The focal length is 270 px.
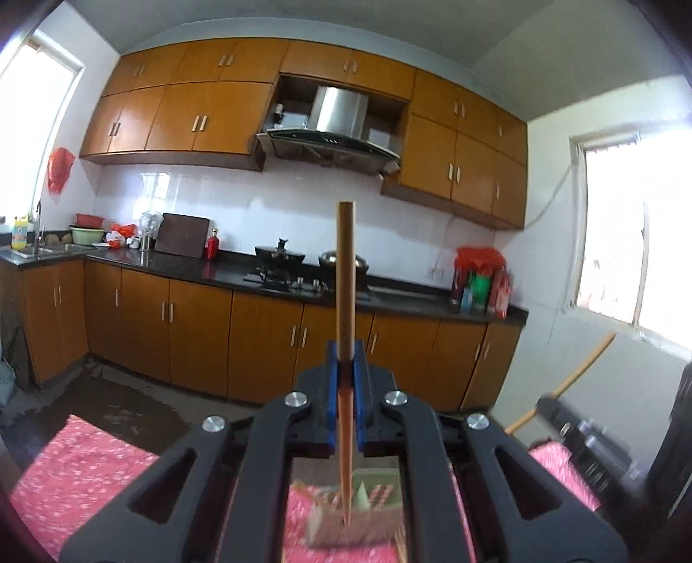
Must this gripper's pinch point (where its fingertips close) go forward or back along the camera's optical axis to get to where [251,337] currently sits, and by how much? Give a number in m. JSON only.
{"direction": "forward", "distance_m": 1.205}

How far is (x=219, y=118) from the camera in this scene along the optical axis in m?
1.293

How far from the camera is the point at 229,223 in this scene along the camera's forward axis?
1.764 metres

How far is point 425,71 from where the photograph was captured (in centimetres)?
141.7

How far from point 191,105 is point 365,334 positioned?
1.840 m

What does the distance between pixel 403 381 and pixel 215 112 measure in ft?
6.776

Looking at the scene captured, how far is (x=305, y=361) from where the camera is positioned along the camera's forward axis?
1.406 meters

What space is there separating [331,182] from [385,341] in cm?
117.2

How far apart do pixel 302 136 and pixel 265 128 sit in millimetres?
347

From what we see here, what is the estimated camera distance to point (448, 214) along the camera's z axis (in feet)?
6.574

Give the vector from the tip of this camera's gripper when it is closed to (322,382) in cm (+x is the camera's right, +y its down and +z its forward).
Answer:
(-0.8, 0.0, -4.1)

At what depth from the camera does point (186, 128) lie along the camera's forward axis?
4.151ft

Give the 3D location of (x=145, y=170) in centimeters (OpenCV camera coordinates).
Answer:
(-163.5, -92.0, 158.8)

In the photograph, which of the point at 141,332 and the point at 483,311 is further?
the point at 483,311

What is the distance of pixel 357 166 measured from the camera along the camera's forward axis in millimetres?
1704

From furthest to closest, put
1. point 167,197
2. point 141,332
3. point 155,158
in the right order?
point 167,197
point 155,158
point 141,332

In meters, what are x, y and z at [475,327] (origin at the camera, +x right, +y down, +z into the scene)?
(0.838, 0.286, 1.537)

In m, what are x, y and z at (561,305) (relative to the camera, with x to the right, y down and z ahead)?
(1.411, 0.145, 1.304)

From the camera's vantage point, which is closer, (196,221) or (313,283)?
(313,283)

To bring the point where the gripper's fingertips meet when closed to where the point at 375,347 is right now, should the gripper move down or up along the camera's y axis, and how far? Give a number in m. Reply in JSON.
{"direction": "down", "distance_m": 0.329}

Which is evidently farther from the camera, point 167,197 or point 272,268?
point 167,197

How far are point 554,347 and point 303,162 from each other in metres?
2.162

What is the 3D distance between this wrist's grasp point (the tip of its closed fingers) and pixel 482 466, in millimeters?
89

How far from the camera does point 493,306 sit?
1789mm

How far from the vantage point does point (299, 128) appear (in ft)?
4.265

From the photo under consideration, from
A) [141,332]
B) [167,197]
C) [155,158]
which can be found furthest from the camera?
[167,197]

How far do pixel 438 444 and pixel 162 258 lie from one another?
6.158 feet
